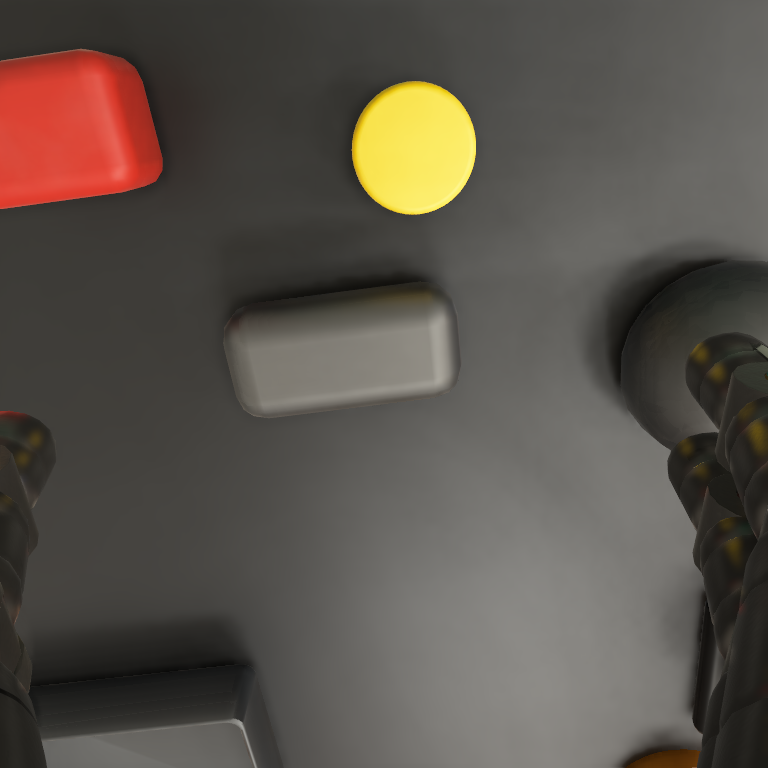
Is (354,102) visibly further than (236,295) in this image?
No

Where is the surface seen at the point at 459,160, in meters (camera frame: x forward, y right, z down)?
(0.288, 0.036, -0.107)

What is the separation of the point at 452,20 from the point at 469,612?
38.3 cm

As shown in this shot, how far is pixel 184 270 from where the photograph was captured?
342mm

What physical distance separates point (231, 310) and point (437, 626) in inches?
11.01

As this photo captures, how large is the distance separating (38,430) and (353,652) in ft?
1.295

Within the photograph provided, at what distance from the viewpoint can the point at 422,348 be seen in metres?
0.315

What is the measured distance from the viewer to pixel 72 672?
46.5 cm

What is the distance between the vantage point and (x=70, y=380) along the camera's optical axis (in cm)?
36.8

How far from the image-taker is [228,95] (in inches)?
12.06

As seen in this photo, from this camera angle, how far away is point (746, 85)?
30.8cm

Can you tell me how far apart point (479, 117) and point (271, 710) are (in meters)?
0.461

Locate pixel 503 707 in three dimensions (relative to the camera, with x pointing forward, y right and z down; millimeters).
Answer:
(488, 97, 264)

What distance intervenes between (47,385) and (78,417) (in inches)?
1.04

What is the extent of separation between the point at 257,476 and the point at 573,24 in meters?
0.315

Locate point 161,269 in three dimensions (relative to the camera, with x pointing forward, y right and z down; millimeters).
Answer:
(341, -127, -65)

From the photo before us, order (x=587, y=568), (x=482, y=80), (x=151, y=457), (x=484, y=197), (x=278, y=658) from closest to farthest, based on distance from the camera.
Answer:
(x=482, y=80), (x=484, y=197), (x=151, y=457), (x=587, y=568), (x=278, y=658)

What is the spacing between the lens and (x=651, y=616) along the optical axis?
452 millimetres

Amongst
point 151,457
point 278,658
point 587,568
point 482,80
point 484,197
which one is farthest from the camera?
point 278,658

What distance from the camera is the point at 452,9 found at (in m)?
0.293

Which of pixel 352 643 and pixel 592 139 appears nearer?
pixel 592 139

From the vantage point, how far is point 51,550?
0.418m

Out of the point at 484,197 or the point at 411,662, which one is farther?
the point at 411,662
